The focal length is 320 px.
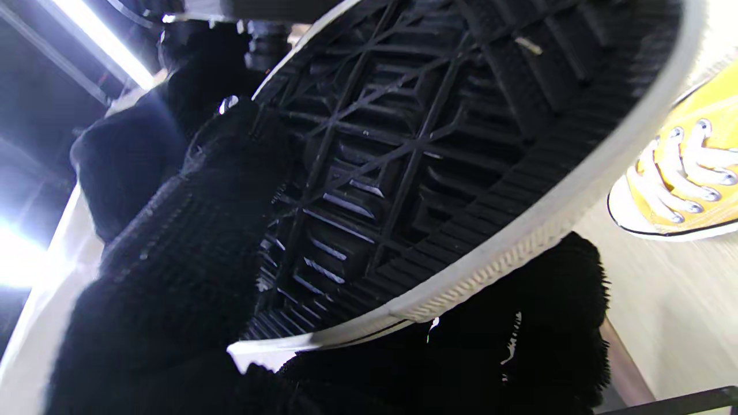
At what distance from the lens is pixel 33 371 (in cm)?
58.1

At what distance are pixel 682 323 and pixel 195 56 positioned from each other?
416 millimetres

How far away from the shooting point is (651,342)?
32.7cm

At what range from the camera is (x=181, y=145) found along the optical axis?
137mm

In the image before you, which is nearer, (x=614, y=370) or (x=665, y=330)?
(x=665, y=330)

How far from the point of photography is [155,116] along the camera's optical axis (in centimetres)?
13.4

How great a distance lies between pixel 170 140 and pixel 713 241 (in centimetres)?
35.3

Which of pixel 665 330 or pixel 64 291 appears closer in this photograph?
pixel 665 330

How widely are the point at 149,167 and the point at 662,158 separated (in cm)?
27.4

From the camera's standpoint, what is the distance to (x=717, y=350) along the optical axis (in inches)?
9.65

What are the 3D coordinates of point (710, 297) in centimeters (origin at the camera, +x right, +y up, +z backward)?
(27.2, -5.9, -23.9)

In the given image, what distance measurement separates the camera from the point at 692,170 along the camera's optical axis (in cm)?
16.8

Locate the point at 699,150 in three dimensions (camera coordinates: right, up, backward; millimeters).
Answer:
(174, 36, -159)

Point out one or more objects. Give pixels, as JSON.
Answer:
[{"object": "sole", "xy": [433, 143]}]

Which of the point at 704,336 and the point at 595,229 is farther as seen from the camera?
the point at 595,229

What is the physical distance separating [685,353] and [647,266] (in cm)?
8.1

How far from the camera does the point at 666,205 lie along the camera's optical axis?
7.70 inches

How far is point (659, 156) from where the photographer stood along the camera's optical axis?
186mm
